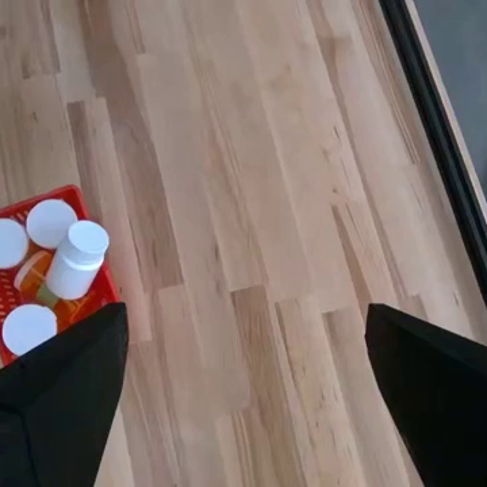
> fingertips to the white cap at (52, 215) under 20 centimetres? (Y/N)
N
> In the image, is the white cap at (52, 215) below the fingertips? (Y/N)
N
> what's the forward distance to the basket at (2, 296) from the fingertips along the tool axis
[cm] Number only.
26.3
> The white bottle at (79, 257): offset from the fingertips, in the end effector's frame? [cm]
12.2 to the left, then 8.5 down, then 24.8 forward
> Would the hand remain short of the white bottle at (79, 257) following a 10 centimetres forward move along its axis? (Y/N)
Y
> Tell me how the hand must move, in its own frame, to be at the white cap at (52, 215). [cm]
15.6 to the left, then 6.0 down, then 28.7 forward
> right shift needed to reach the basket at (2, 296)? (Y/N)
N
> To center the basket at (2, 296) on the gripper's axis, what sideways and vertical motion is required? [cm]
20.3 to the left, then 13.0 down
